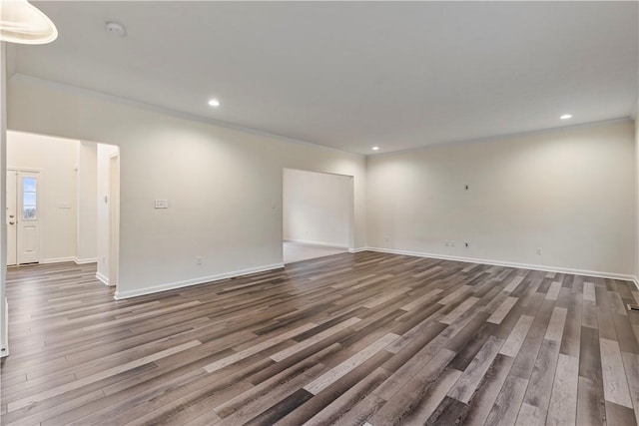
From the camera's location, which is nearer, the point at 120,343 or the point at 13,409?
the point at 13,409

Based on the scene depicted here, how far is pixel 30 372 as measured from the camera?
2184mm

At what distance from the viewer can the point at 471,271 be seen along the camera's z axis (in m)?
5.55

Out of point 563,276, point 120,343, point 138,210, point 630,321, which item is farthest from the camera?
point 563,276

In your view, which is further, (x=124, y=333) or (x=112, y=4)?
(x=124, y=333)

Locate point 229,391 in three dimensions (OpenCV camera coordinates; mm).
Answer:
(-627, 1239, 1981)

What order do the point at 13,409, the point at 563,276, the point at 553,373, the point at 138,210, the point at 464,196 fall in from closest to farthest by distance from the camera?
the point at 13,409
the point at 553,373
the point at 138,210
the point at 563,276
the point at 464,196

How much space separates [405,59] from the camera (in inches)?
113

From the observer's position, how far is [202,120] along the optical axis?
4.77m

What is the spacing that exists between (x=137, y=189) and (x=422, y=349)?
4155mm

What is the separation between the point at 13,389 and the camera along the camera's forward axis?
197 centimetres

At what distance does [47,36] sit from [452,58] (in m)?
3.14

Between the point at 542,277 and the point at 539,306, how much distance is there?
181 centimetres

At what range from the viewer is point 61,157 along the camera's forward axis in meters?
6.66

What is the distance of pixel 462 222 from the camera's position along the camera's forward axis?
661cm

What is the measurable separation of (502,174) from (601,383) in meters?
4.84

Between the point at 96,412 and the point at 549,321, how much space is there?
4.20 meters

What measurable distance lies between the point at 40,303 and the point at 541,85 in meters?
6.91

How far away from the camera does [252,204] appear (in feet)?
18.1

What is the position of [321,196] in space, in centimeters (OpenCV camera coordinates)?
(9, -58, 974)

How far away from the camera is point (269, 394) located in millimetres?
1942

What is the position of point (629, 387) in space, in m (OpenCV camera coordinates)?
(2.21, 1.24, 2.03)
